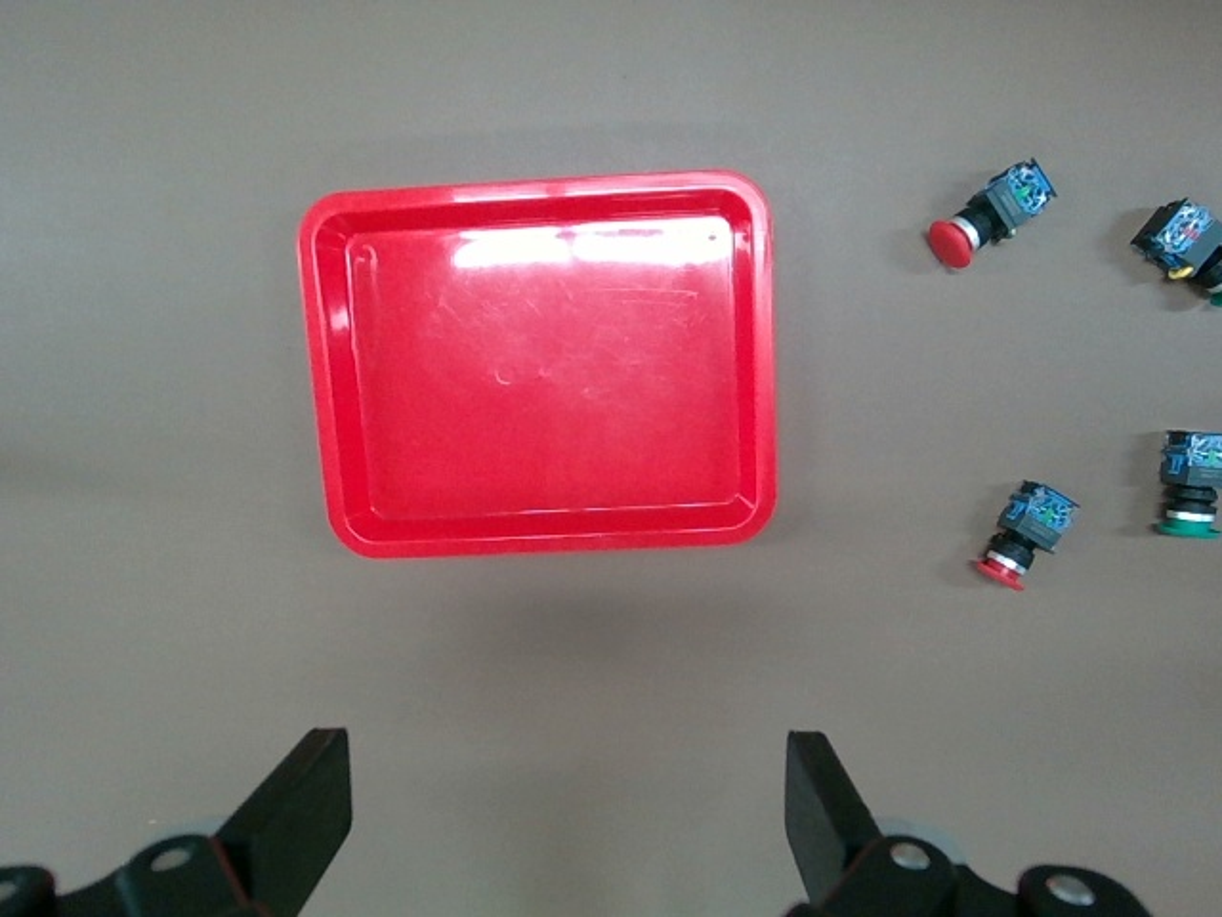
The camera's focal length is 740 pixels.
width across the shallow red plastic tray near (541,354): 32.7 centimeters
lens-to-shallow red plastic tray near (541,354) distance: 55.1 centimeters
